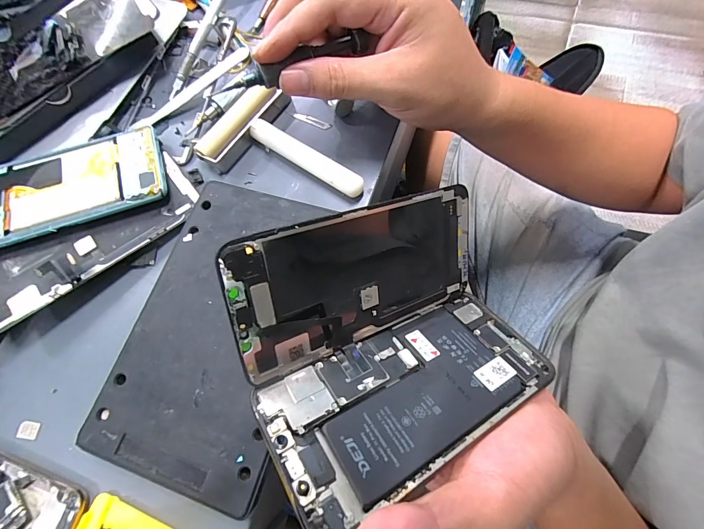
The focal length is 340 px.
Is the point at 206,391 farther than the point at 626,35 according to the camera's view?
No

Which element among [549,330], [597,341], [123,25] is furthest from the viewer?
[549,330]

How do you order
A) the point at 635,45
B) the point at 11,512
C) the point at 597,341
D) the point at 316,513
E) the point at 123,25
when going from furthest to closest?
the point at 635,45
the point at 597,341
the point at 123,25
the point at 11,512
the point at 316,513

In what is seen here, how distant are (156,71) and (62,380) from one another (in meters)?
0.257

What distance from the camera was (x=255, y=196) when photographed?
23.6 cm

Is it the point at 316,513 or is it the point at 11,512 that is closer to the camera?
the point at 316,513

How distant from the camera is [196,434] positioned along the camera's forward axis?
0.189 m

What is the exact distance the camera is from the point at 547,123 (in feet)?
0.867

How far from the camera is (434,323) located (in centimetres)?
21.2

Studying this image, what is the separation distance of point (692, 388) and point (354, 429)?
0.247 meters

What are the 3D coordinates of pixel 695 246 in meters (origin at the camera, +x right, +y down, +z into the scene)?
(0.250, -0.013, 0.251)

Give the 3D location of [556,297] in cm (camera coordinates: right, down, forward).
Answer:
(24.9, 4.1, 42.0)

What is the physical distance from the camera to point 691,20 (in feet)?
3.764

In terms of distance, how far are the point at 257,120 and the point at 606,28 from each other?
1.491 m

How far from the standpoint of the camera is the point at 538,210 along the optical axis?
1.460ft

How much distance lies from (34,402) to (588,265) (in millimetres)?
533

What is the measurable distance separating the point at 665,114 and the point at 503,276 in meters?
0.227

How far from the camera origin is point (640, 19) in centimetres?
116.9

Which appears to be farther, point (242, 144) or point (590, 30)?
point (590, 30)

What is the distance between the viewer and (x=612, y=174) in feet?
0.999

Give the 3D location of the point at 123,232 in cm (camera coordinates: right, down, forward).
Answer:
(-16.0, -2.2, 24.1)

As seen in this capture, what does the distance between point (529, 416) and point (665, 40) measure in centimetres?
156.4

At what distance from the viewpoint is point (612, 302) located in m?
0.302
